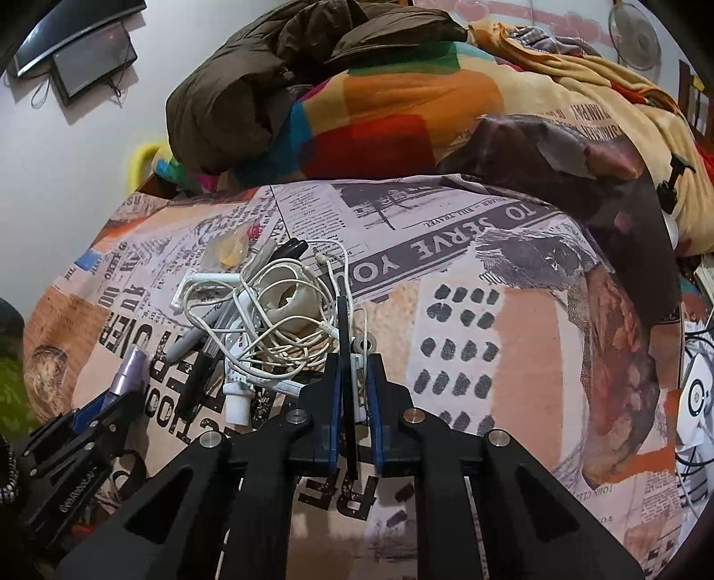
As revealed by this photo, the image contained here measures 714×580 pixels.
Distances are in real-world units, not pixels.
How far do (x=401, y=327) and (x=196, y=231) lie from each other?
24.8 centimetres

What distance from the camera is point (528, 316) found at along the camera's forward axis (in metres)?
0.129

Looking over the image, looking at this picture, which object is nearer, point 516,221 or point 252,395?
point 252,395

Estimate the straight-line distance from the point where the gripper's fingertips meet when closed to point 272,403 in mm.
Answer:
47

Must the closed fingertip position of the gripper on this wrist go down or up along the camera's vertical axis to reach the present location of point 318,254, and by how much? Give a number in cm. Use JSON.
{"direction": "up", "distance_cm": 6.4}

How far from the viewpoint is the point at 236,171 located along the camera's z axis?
1.272ft

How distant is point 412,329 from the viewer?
144 millimetres

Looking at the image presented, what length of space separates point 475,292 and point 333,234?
0.109 m

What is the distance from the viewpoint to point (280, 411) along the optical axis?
0.132 m

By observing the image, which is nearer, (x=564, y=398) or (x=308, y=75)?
(x=564, y=398)

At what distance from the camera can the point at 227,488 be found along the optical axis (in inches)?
2.21

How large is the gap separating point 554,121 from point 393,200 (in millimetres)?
212

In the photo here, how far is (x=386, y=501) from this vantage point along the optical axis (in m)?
0.097

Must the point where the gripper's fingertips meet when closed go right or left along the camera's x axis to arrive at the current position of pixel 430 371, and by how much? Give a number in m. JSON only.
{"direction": "right", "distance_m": 0.039}

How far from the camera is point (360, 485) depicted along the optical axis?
0.104m

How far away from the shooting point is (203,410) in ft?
0.468

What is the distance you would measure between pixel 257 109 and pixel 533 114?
0.304 meters

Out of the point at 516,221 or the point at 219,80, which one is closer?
the point at 516,221

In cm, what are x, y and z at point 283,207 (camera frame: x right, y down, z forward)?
(-6.1, -8.2, 24.2)

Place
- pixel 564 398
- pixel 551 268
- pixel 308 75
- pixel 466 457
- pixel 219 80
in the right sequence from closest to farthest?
pixel 466 457
pixel 564 398
pixel 551 268
pixel 219 80
pixel 308 75

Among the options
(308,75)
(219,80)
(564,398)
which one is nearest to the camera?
(564,398)

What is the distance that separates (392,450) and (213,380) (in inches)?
5.18

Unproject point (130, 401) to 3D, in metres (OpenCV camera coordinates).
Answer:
(-0.148, 0.072, 0.133)

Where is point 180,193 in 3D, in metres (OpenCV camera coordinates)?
(-0.469, -0.283, 0.626)

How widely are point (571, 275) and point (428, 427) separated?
145 millimetres

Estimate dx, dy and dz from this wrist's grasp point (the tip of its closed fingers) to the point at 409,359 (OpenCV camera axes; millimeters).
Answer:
(30, -4, 6)

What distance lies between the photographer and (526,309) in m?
0.132
